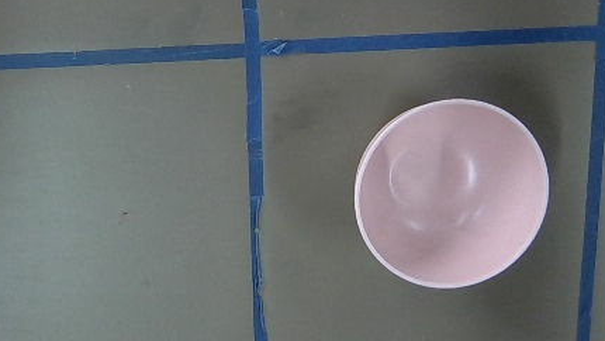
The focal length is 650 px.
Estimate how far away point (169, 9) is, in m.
0.428
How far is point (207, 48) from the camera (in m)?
0.433
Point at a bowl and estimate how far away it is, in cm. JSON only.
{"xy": [452, 193], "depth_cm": 45.1}
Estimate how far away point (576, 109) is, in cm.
44.6
